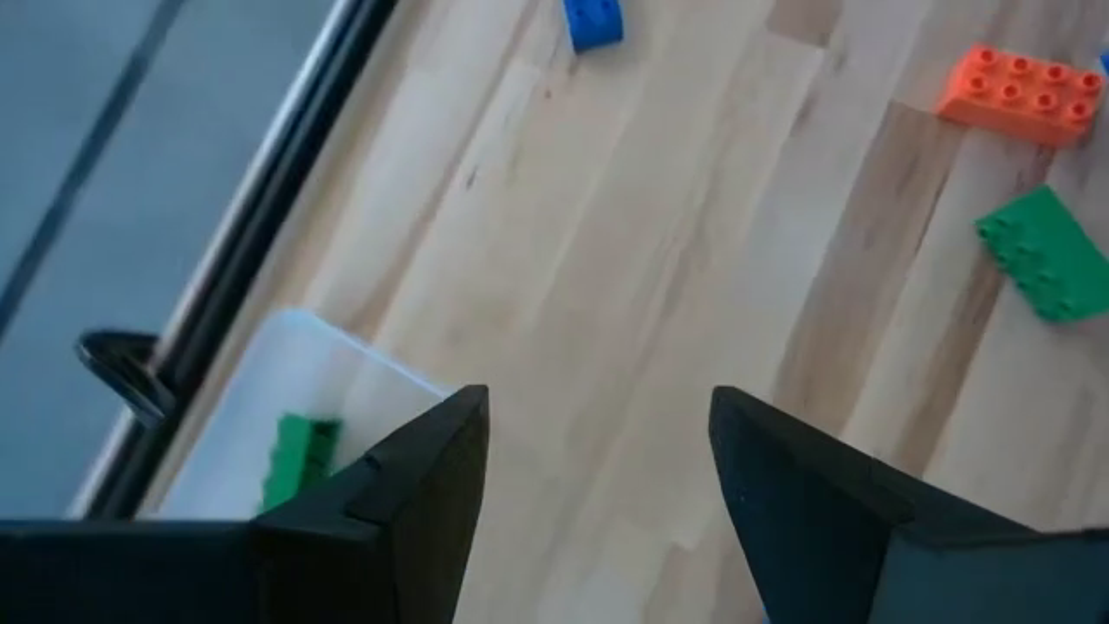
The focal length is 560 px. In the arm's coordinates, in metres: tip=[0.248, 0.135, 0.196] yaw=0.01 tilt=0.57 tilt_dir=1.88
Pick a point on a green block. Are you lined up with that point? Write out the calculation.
Green block: at (1045, 252)
Going straight down, the gripper lands at: (646, 423)
Error right in the image ≈ 0.192 m
Error up in the image ≈ 0.079 m
Image right, in the arm's axes = (cos(yaw), sin(yaw)) = (cos(0.01), sin(0.01)) = (1.000, 0.010)
Image up, in the arm's axes = (-sin(yaw), cos(yaw)) = (-0.010, 1.000)
Move = error right × image right + error up × image up = 0.192 × (1.000, 0.010) + 0.079 × (-0.010, 1.000) = (0.191, 0.081) m
Goal = tip + move = (0.248, 0.135) + (0.191, 0.081) = (0.439, 0.216) m
Distance to move = √(0.191² + 0.081²) = 0.207 m
Lined up (within 0.02 m)? 0.207 ≥ 0.02, so no
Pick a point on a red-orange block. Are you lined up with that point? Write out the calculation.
Red-orange block: at (1023, 96)
Going straight down, the gripper lands at: (646, 423)
Error right in the image ≈ 0.198 m
Error up in the image ≈ 0.164 m
Image right, in the arm's axes = (cos(yaw), sin(yaw)) = (cos(0.01), sin(0.01)) = (1.000, 0.010)
Image up, in the arm's axes = (-sin(yaw), cos(yaw)) = (-0.010, 1.000)
Move = error right × image right + error up × image up = 0.198 × (1.000, 0.010) + 0.164 × (-0.010, 1.000) = (0.196, 0.166) m
Goal = tip + move = (0.248, 0.135) + (0.196, 0.166) = (0.444, 0.301) m
Distance to move = √(0.196² + 0.166²) = 0.257 m
Lined up (within 0.02 m)? 0.257 ≥ 0.02, so no
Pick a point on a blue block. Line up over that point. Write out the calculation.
Blue block: at (598, 28)
Going straight down, the gripper lands at: (646, 423)
Error right in the image ≈ -0.021 m
Error up in the image ≈ 0.231 m
Image right, in the arm's axes = (cos(yaw), sin(yaw)) = (cos(0.01), sin(0.01)) = (1.000, 0.010)
Image up, in the arm's axes = (-sin(yaw), cos(yaw)) = (-0.010, 1.000)
Move = error right × image right + error up × image up = -0.021 × (1.000, 0.010) + 0.231 × (-0.010, 1.000) = (-0.023, 0.231) m
Goal = tip + move = (0.248, 0.135) + (-0.023, 0.231) = (0.225, 0.366) m
Distance to move = √((-0.023)² + 0.231²) = 0.232 m
Lined up to begin with (within 0.02 m)? 0.232 ≥ 0.02, so no
